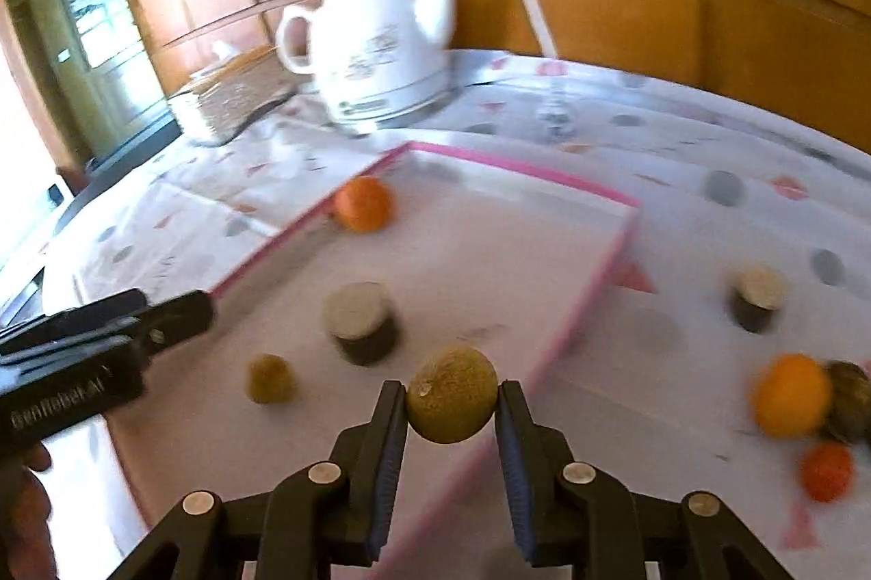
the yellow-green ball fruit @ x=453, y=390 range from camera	106 mm.
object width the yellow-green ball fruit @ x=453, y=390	27 mm.
